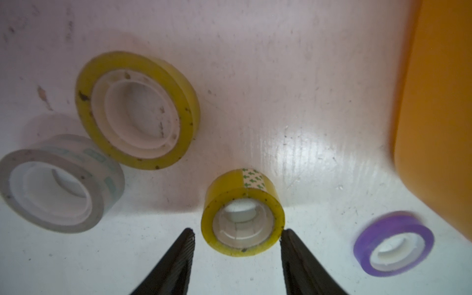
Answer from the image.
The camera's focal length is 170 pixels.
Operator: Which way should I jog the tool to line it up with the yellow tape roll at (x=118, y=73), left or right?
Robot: That's left.
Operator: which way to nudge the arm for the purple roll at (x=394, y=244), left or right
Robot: From what I can see, right.
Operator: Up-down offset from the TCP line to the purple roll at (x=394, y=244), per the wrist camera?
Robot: About 3.6 centimeters down.
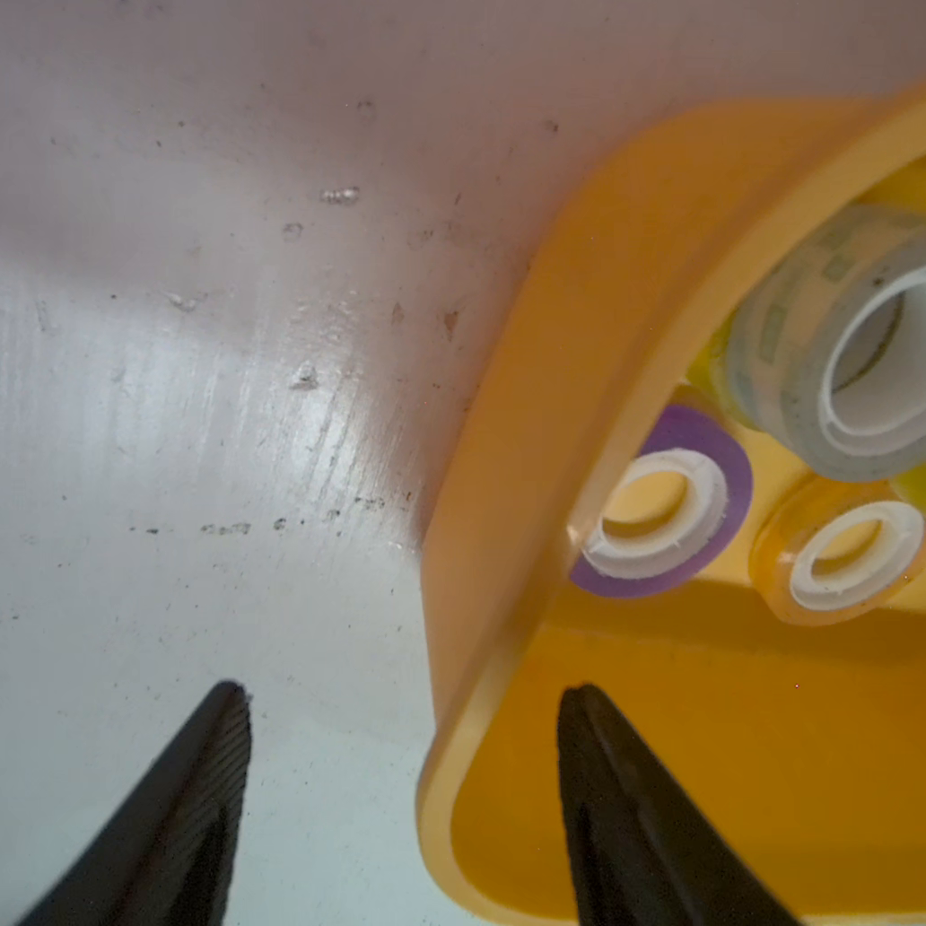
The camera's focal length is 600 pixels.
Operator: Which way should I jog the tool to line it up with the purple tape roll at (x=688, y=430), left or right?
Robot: That's right.
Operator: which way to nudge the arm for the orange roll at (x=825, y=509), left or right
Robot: From what I can see, right.
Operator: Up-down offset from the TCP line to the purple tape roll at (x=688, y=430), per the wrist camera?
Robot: About 1.2 centimeters up.
